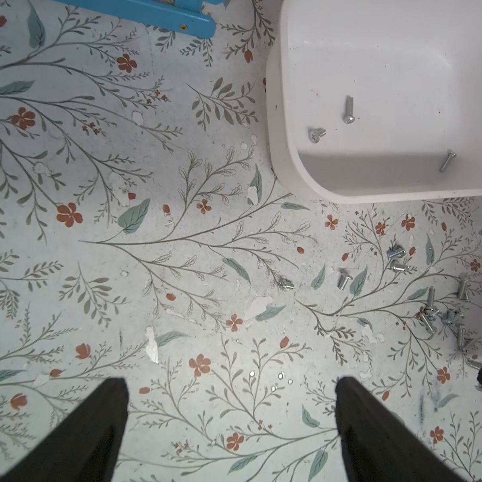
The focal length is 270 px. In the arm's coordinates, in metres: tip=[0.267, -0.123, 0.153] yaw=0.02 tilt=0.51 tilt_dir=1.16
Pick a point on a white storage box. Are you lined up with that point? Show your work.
White storage box: pixel (390, 63)
Where the gripper would land: (199, 297)
Error right in the picture ≈ 0.193 m
Error up in the picture ≈ 0.215 m
Picture right, in the arm's axes = (cos(yaw), sin(yaw)) = (cos(0.02), sin(0.02)) = (1.000, 0.020)
Picture up, in the arm's axes = (-sin(yaw), cos(yaw)) = (-0.020, 1.000)
Move = error right × picture right + error up × picture up = 0.193 × (1.000, 0.020) + 0.215 × (-0.020, 1.000) = (0.189, 0.219) m
Target = tip + move = (0.267, -0.123) + (0.189, 0.219) = (0.456, 0.096) m
Length of the move = √(0.189² + 0.219²) = 0.289 m
Lined up (within 0.02 m)? 0.289 ≥ 0.02, so no
